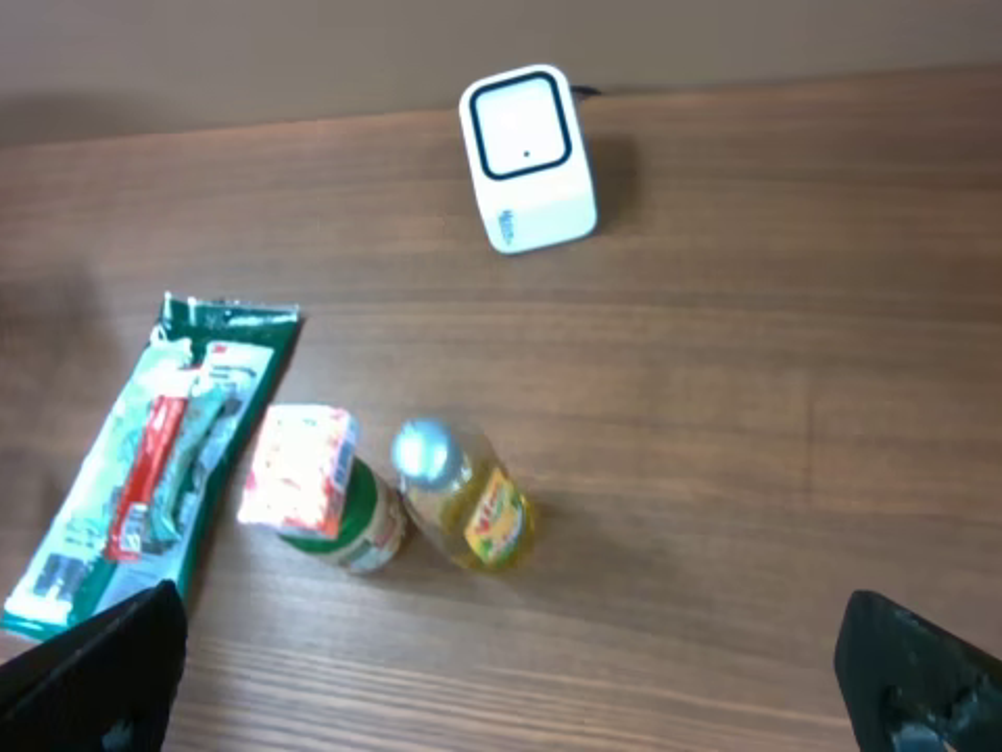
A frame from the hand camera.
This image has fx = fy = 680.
Please state whether the packet seen at <130, 523> is down or up from the white rounded-rectangular scanner seen at <514, 107> in the image frame. -> down
Which horizontal direction should the packet seen at <130, 523> be moved so that it is in the centre of the image, not off to one side? -> right
Compared to the packet seen at <130, 523>, does the white rounded-rectangular scanner seen at <514, 107> lie to the left or the right in this wrist-camera image? -> right
Would the white rounded-rectangular scanner seen at <514, 107> be narrow enough for fingers opened to 20 cm? Write 1 for yes and 0 for no. -> 1
